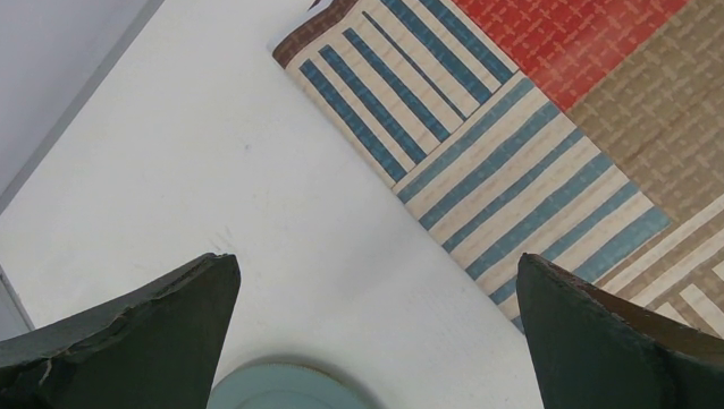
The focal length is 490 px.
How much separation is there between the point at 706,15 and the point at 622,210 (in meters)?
0.136

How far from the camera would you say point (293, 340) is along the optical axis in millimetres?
438

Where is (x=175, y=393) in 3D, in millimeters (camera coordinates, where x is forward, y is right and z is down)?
(108, -41, 41)

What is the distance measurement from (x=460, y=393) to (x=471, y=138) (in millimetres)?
198

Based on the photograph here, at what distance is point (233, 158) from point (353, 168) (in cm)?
12.1

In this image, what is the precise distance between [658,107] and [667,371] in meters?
0.306

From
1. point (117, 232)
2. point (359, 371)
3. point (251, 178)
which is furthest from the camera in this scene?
point (117, 232)

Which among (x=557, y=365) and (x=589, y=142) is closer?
(x=557, y=365)

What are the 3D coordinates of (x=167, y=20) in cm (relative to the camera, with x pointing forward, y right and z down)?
(47.8, -18.8, -17.8)

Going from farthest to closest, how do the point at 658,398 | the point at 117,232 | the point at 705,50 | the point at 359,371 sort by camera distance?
the point at 117,232 → the point at 359,371 → the point at 705,50 → the point at 658,398

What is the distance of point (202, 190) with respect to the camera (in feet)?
1.543

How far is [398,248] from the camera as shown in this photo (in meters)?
0.396

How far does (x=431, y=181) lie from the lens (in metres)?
0.379

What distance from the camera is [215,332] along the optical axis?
0.134 m

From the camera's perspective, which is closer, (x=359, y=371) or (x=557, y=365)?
(x=557, y=365)

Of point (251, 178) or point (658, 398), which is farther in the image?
point (251, 178)

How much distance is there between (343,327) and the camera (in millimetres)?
418

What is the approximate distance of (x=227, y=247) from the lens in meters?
0.462

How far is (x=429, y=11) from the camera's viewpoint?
376 millimetres

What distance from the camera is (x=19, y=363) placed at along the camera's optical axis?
0.066 meters

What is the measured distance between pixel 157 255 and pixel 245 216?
0.376ft

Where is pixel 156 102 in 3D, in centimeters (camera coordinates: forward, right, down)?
(48.8, -20.2, -10.0)

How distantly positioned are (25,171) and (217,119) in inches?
10.90
